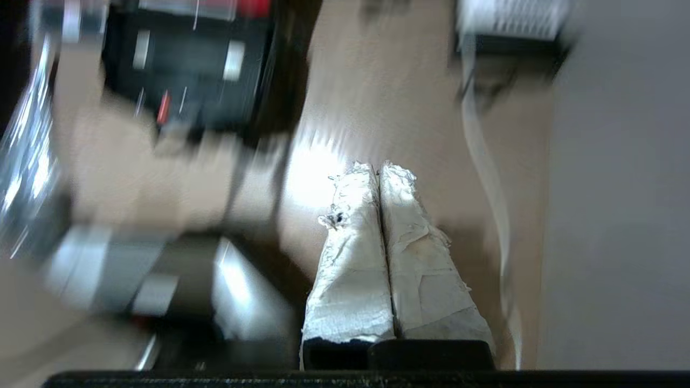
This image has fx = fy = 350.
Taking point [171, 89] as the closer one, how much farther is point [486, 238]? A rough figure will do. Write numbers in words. four inches
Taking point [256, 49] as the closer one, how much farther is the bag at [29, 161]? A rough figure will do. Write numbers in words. five inches
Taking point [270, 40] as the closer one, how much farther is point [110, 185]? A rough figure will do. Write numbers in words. seven inches
